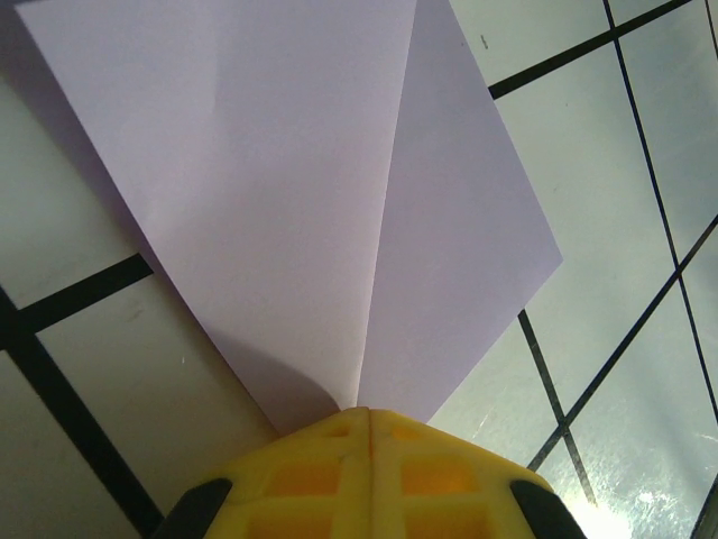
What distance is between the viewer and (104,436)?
0.228ft

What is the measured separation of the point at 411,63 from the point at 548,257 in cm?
7.1

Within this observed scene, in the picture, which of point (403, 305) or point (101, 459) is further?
point (403, 305)

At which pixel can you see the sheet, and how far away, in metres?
(226, 168), 0.081 metres

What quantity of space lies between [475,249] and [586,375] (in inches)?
2.61

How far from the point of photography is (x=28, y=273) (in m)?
0.065

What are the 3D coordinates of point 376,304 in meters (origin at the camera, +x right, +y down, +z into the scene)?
(0.004, 0.007, 0.099)

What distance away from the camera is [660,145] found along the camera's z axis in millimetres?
181

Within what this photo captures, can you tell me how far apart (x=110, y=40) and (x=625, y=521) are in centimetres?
20.5

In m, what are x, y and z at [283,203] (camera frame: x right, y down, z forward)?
(-0.014, -0.013, 0.086)

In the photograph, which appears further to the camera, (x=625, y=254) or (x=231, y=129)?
(x=625, y=254)

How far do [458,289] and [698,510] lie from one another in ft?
0.578

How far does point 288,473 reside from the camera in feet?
0.235

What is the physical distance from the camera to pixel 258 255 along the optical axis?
0.084 meters

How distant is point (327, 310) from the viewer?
92mm

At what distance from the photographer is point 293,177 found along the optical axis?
8.7 centimetres

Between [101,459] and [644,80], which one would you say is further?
[644,80]

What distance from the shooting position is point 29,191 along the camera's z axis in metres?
0.065
